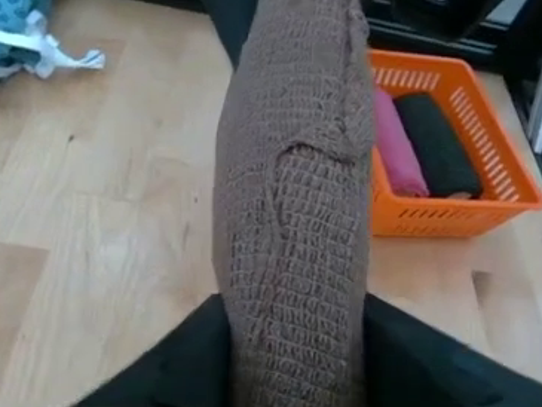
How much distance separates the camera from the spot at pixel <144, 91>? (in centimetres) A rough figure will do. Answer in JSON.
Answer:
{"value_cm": 39}
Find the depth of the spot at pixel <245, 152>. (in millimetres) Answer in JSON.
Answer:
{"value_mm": 93}
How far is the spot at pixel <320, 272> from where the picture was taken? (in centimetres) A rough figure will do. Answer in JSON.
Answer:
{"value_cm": 8}
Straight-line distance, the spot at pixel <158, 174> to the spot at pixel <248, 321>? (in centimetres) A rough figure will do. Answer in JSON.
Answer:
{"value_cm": 27}
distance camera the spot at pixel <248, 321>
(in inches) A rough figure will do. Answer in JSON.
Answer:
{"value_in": 3}
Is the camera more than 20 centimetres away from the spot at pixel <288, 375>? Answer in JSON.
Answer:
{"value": false}
